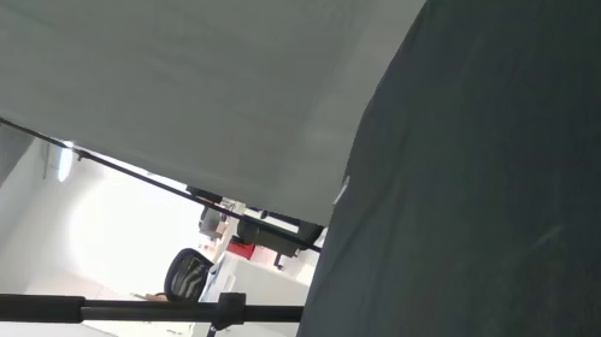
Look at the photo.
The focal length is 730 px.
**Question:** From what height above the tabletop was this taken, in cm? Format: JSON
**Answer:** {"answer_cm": 12.2}

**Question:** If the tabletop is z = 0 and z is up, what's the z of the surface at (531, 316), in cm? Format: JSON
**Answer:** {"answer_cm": 0.0}

